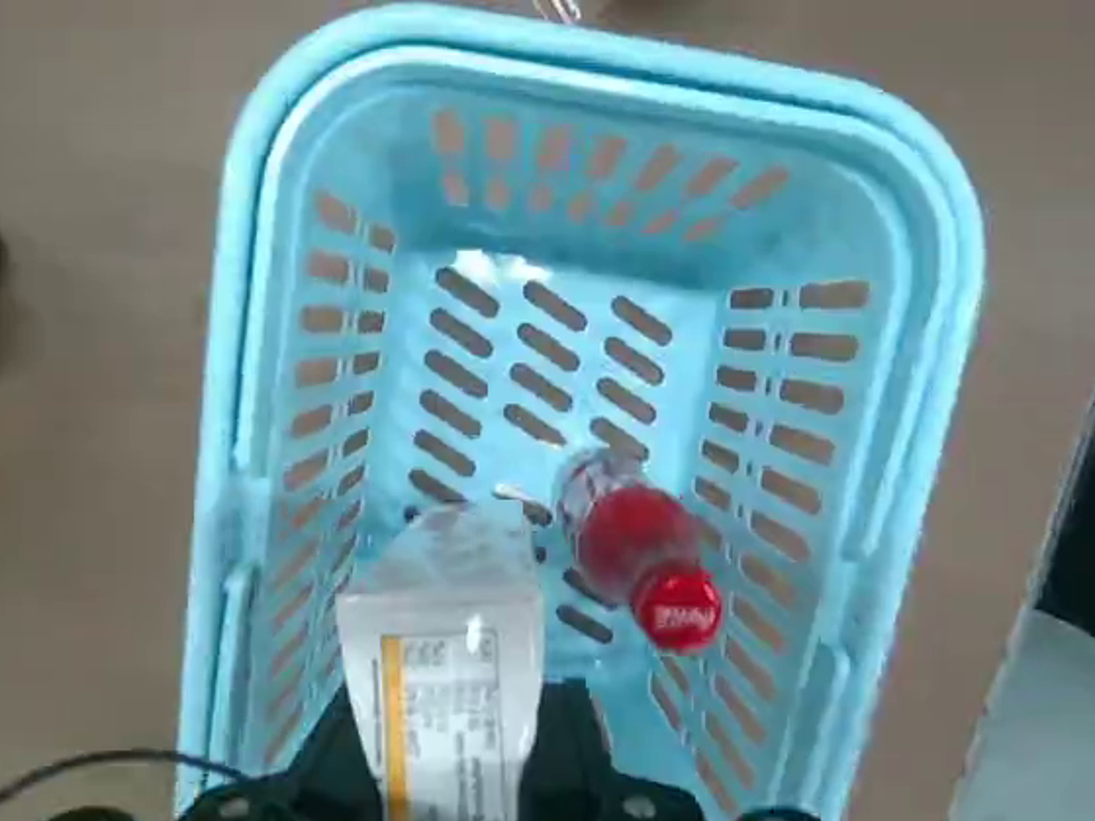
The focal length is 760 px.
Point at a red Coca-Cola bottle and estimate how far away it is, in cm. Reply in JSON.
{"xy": [631, 535], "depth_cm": 28.1}
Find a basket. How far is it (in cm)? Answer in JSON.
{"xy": [518, 243], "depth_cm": 39.0}
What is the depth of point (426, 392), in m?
0.410
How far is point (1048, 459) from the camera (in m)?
0.428
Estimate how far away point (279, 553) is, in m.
0.275
